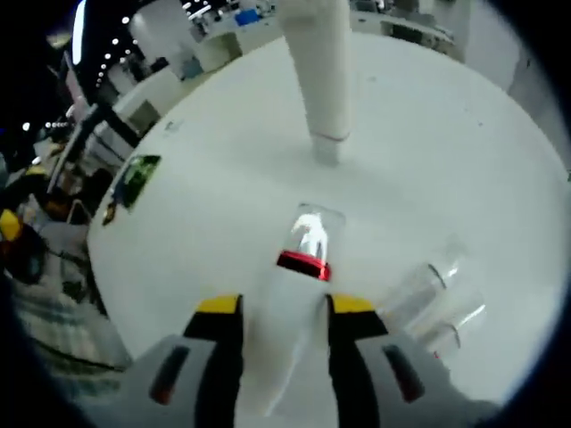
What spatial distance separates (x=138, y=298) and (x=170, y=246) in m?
0.093

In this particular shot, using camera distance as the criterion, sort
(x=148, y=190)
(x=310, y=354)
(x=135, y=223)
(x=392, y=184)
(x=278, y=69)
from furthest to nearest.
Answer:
(x=278, y=69) → (x=148, y=190) → (x=135, y=223) → (x=392, y=184) → (x=310, y=354)

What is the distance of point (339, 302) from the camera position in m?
0.093

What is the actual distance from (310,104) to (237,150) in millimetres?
123

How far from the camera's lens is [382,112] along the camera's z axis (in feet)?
0.677

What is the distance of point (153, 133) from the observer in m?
0.353

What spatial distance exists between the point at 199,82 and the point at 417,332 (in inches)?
144.04

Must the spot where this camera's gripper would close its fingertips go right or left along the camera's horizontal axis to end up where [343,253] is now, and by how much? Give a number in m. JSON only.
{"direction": "right", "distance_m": 0.036}

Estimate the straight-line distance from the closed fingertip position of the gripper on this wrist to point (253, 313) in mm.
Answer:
49

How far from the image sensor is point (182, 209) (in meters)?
0.207

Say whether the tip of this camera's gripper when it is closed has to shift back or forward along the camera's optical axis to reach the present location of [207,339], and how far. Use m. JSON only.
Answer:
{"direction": "back", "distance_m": 0.069}

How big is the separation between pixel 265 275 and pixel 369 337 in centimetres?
10.6

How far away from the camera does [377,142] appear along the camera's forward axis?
0.186m

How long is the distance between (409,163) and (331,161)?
88 mm

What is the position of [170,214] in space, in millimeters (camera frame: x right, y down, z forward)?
(-149, 2, 209)

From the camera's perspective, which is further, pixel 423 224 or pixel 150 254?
pixel 150 254

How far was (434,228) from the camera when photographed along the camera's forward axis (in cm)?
13.2

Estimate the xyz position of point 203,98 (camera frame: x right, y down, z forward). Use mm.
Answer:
(-195, -272, 353)

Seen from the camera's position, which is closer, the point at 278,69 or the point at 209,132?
the point at 209,132

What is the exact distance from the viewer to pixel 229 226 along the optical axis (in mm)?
181

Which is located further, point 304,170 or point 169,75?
point 169,75

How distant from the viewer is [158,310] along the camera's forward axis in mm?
155

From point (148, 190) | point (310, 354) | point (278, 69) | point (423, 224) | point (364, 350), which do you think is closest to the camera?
point (364, 350)

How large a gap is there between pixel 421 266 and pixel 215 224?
20.1cm

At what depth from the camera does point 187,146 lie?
0.877 feet

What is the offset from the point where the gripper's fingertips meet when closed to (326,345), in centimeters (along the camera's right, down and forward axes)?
(2.1, 4.8, -1.2)

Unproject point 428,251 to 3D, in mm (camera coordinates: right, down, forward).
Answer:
(125, 34, 126)
